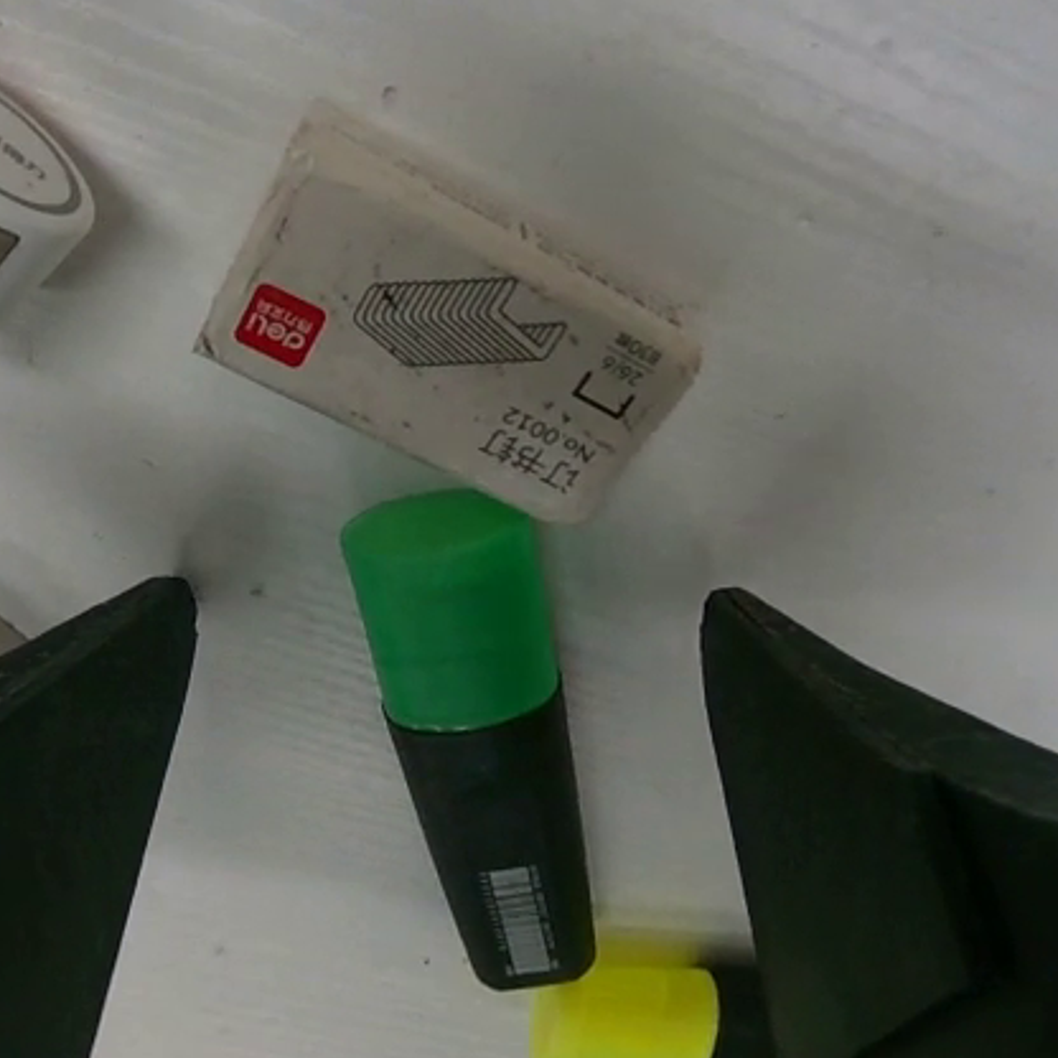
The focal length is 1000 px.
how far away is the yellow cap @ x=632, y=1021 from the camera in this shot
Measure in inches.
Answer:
7.4 in.
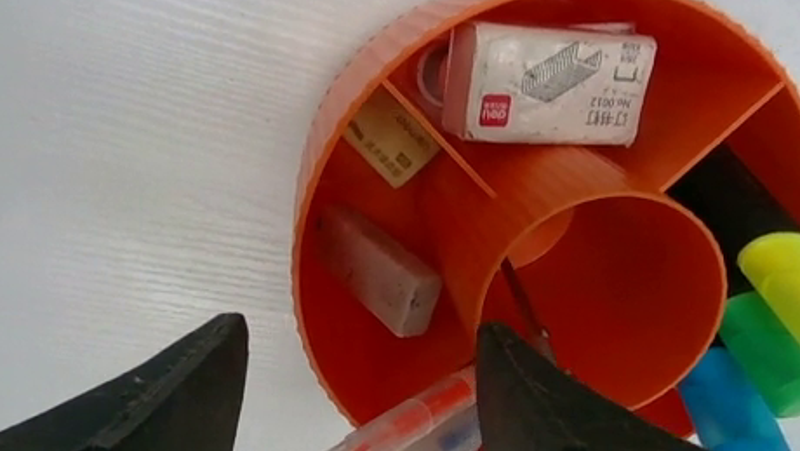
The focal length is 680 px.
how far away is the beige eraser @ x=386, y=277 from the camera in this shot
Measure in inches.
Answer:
8.1 in.
